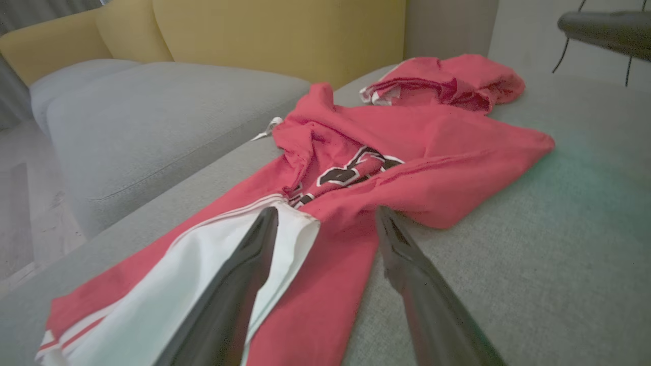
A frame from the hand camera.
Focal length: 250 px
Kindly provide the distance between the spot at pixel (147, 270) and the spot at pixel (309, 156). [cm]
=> 15.6
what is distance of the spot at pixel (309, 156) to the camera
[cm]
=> 23.7
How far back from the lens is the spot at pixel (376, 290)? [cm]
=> 14.9
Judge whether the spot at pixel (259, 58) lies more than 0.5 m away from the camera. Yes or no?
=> Yes
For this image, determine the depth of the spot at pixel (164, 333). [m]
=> 0.125
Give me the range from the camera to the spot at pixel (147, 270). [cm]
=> 17.0
